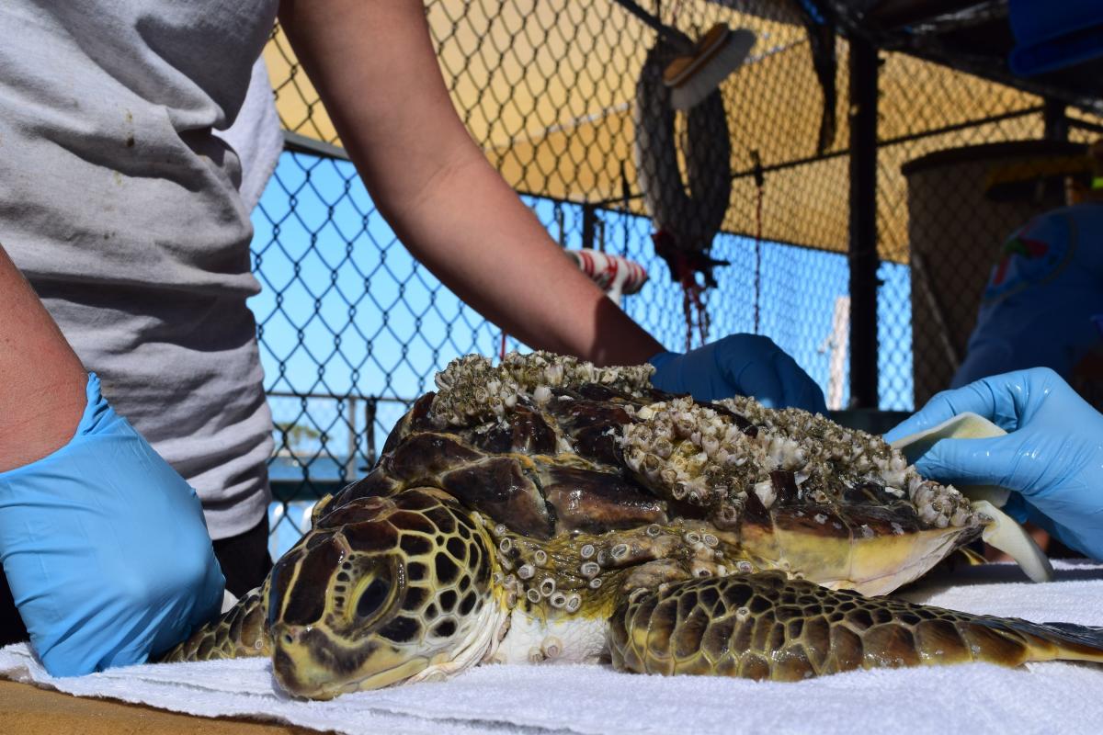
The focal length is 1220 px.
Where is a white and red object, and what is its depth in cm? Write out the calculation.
Position in the image: (610, 271)
Edge pixels: (563, 252), (642, 287)
Span in pixels = sqrt((642 - 563)**2 + (287 - 252)**2) = 86 px
Real span ~ 13.1 cm
Distance from the camera = focal length * real span / span in pixels = 1220 * 13.1 / 86 = 185.8 cm
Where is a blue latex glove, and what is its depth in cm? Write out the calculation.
Position in the image: (738, 374)
Edge pixels: (647, 360), (822, 391)
Span in pixels = sqrt((822 - 647)**2 + (391 - 360)**2) = 178 px
Real span ~ 14.9 cm
Distance from the camera = focal length * real span / span in pixels = 1220 * 14.9 / 178 = 102.1 cm
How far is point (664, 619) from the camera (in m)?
0.673
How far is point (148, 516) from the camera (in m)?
0.713
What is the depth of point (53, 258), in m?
0.775
